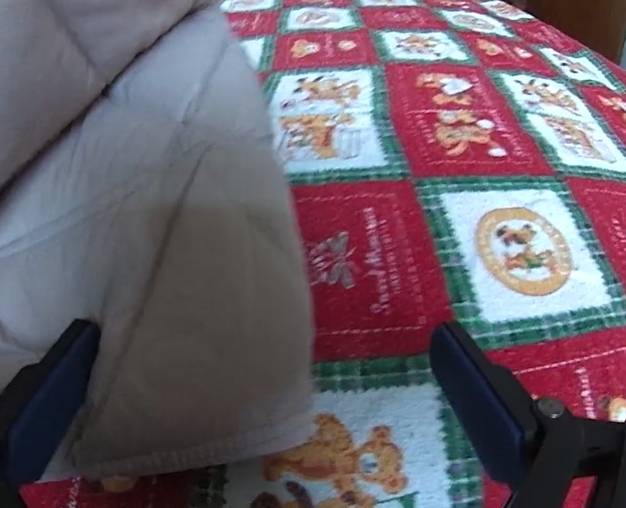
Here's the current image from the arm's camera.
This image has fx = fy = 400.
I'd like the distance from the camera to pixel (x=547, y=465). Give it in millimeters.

Depth: 56 mm.

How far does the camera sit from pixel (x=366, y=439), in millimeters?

Close to 128 mm.

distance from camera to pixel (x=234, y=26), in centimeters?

Approximately 39.1 cm.

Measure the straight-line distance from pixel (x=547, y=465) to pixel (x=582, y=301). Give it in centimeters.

The distance is about 13.0 cm.

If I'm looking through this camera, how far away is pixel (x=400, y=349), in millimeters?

Roughly 149 mm from the viewpoint.

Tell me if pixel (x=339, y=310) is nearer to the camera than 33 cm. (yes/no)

yes

